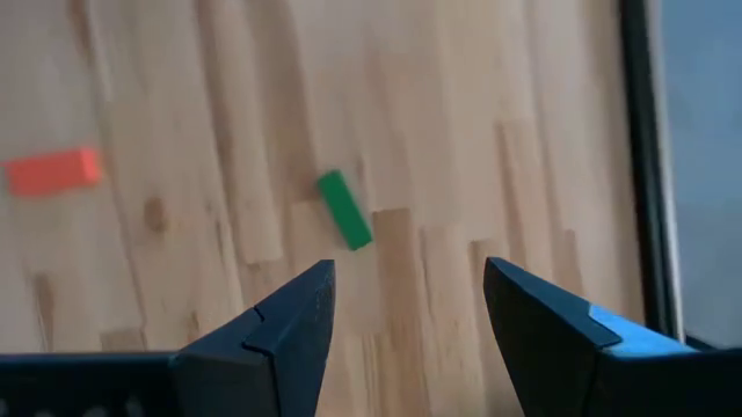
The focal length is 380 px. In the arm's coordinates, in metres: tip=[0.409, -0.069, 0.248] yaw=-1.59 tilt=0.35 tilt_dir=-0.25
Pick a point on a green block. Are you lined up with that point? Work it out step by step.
Green block: at (351, 224)
Going straight down, the gripper lands at: (368, 224)
Error right in the image ≈ -0.015 m
Error up in the image ≈ 0.001 m
Image right, in the arm's axes = (cos(yaw), sin(yaw)) = (cos(-1.59), sin(-1.59)) = (-0.019, -1.000)
Image up, in the arm's axes = (-sin(yaw), cos(yaw)) = (1.000, -0.019)
Move = error right · image right + error up · image up = -0.015 · (-0.019, -1.000) + 0.001 · (1.000, -0.019) = (0.001, 0.015) m
New position = tip + move = (0.409, -0.069) + (0.001, 0.015) = (0.410, -0.054) m
Distance to move = √(0.001² + 0.015²) = 0.015 m
Lined up (within 0.02 m)? 0.015 < 0.02, so yes
